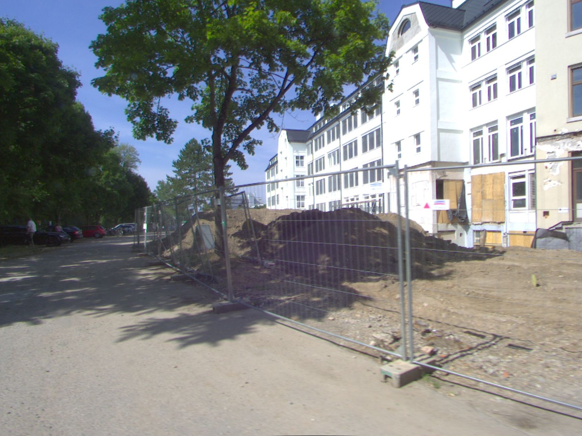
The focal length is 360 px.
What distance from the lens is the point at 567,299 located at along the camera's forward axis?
19.9 feet

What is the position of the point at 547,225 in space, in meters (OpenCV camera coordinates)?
(13.64, 0.38, 18.13)

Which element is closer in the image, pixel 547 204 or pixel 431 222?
pixel 547 204

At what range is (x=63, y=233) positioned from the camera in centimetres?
2615

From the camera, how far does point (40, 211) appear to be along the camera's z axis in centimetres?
3352

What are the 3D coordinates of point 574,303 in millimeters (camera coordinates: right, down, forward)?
(4850, 1402, 5795)

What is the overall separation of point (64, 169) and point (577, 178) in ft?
88.3

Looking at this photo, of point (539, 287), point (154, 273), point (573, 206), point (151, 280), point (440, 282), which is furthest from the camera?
point (573, 206)

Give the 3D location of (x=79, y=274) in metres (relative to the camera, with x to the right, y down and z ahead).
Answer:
(-5.91, 1.53, 10.39)

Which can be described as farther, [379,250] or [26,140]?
[26,140]

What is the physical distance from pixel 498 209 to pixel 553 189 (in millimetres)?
9845

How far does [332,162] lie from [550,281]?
54350 millimetres

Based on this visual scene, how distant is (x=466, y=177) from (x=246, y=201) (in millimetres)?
27302

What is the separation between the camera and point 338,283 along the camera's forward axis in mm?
8435

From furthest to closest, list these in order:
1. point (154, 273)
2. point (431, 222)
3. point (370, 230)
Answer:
1. point (431, 222)
2. point (370, 230)
3. point (154, 273)

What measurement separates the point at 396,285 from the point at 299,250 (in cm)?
476

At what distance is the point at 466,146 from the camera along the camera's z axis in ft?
99.8

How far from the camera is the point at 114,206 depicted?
5556cm

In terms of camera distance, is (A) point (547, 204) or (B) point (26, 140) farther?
(A) point (547, 204)

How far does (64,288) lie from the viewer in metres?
8.38

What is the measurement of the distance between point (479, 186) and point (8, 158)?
102 ft

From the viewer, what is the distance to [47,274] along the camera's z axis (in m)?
10.5

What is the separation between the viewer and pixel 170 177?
7173cm
